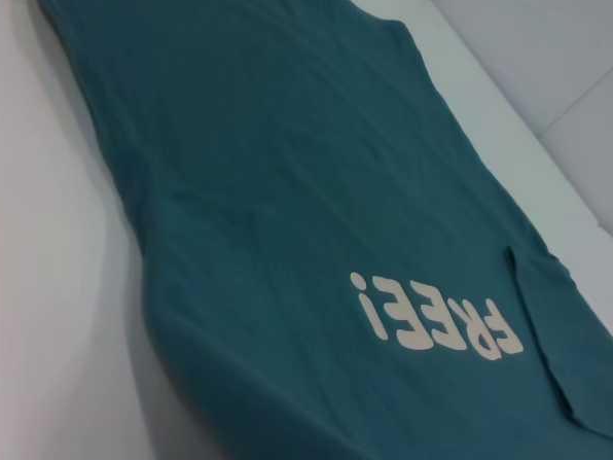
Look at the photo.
Q1. depth of the surface at 161,246
A1. Around 29.4cm.

Q2. distance from camera to the surface at 544,405?
A2. Around 43.9cm.

Q3. How far is the surface at 118,393 from me, looking through this camera?
A3. Around 23.8cm.

Q4. Is the surface at 604,259 or is the surface at 191,33 the farther one from the camera?
A4. The surface at 604,259.

Q5. What is the distance between the camera and the surface at 433,288?
A5. Around 44.7cm.

Q6. In the actual world, the surface at 161,246 is how far from the surface at 604,259?
A6. Around 68.3cm.

Q7. please estimate depth for the surface at 539,391
A7. Around 44.8cm.

